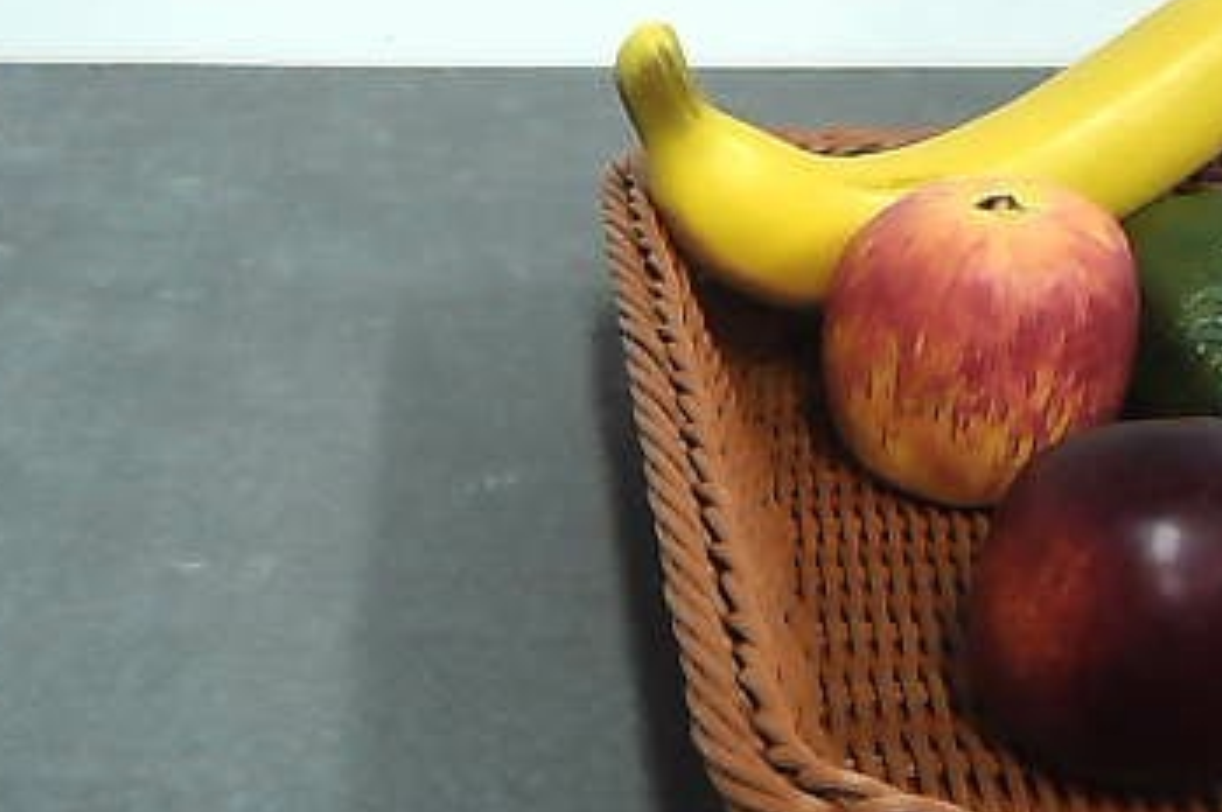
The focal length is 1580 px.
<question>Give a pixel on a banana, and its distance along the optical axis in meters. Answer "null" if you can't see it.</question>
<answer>column 1013, row 120, 0.407 m</answer>
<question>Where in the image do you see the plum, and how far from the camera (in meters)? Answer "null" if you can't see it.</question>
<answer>column 1157, row 596, 0.264 m</answer>
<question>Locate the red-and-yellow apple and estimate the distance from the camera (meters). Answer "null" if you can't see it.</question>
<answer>column 978, row 337, 0.340 m</answer>
